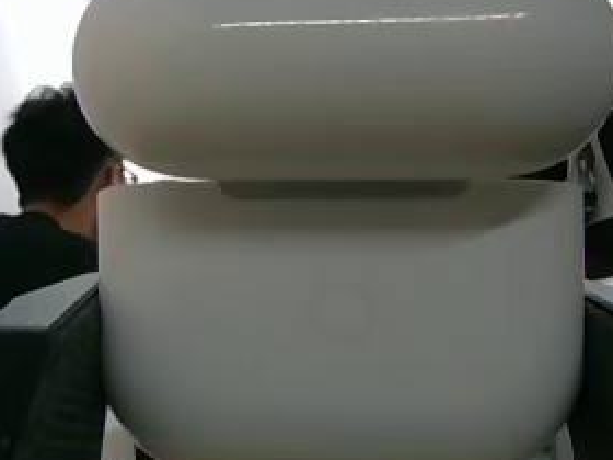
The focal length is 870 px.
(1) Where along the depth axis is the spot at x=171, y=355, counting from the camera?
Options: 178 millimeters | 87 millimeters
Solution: 87 millimeters
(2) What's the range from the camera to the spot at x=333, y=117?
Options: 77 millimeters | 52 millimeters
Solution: 77 millimeters
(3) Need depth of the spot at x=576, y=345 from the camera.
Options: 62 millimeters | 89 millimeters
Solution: 89 millimeters
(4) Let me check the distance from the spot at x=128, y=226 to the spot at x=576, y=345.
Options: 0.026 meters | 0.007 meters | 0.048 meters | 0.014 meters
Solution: 0.048 meters
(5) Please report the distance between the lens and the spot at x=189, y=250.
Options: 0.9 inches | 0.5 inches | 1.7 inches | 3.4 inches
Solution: 3.4 inches
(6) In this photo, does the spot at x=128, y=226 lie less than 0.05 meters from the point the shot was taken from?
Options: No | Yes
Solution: No
